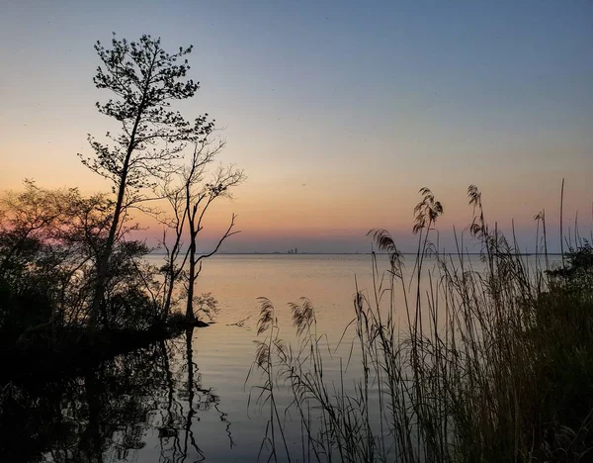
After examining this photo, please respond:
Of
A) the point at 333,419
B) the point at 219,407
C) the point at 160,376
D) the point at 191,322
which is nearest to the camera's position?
the point at 333,419

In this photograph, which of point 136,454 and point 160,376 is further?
point 160,376

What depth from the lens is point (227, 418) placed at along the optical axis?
10211 mm

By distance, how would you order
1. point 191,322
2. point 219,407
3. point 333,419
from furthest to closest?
point 191,322 → point 219,407 → point 333,419

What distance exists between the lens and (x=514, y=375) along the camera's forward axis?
4.66 m

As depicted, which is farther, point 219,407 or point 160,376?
point 160,376

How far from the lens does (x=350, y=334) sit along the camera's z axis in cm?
2166

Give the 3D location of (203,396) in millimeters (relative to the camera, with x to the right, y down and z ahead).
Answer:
(-2425, 4272, 12227)

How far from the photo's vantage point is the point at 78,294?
15742mm

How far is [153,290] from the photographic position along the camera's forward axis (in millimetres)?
22297

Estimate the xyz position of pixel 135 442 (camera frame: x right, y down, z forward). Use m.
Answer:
(-2.97, 3.90, 8.71)

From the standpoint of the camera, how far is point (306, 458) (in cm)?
796

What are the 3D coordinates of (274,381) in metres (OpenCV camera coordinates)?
(-0.62, 4.20, 13.22)

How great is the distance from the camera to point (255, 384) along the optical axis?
13.8m

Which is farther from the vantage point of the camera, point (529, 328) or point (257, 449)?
point (257, 449)

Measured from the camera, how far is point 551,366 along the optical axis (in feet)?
17.7

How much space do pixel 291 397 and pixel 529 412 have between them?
7.89 metres

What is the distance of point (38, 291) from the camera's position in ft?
46.2

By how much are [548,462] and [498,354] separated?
5.79 feet

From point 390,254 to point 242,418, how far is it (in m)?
6.51

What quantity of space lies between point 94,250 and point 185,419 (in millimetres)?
8624

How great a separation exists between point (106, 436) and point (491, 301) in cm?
740

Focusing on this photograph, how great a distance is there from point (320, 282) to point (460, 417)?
55.0 metres
